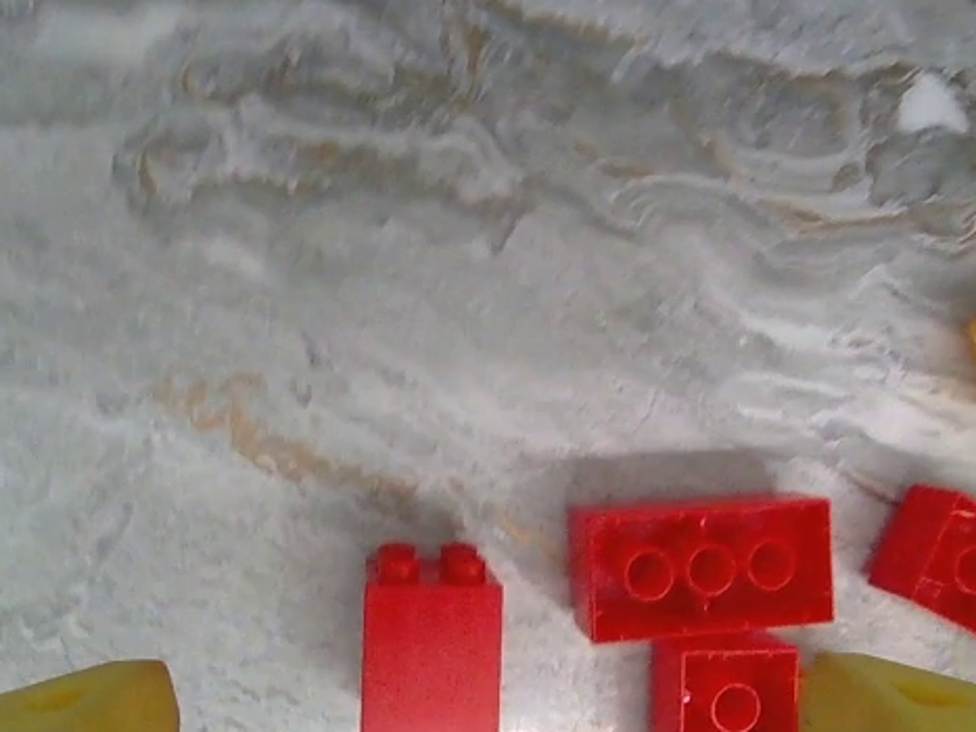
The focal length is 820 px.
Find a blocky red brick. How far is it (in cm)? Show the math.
Location: (431, 645)
Edge pixels: (362, 645), (500, 649)
Span in the image = √((500 − 362)² + (649 − 645)²) = 138 px
Physical span ≈ 3.1 cm
Depth = focal length × physical span / span in the image = 820 × 3.1 / 138 = 18.4 cm
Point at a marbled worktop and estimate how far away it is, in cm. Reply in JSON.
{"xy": [421, 206], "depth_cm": 21.7}
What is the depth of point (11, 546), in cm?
20.4
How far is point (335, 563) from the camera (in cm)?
21.4
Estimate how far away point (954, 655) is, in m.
0.236
